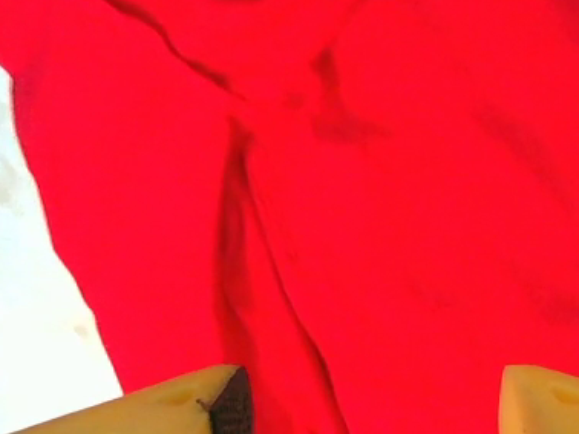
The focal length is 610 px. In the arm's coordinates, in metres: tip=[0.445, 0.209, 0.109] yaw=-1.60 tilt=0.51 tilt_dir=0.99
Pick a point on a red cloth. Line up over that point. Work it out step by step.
Red cloth: pixel (386, 129)
Going straight down, the gripper lands at: (504, 237)
Error right in the picture ~ -0.036 m
Error up in the picture ~ 0.029 m
Picture right, in the arm's axes = (cos(yaw), sin(yaw)) = (cos(-1.60), sin(-1.60)) = (-0.029, -1.000)
Picture up, in the arm's axes = (-sin(yaw), cos(yaw)) = (1.000, -0.029)
Move = error right * picture right + error up * picture up = -0.036 * (-0.029, -1.000) + 0.029 * (1.000, -0.029) = (0.030, 0.035) m
Goal = tip + move = (0.445, 0.209) + (0.030, 0.035) = (0.475, 0.244) m
Distance to move = sqrt(0.030**2 + 0.035**2) = 0.046 m
Lined up to begin with (within 0.02 m)? 0.046 >= 0.02, so no
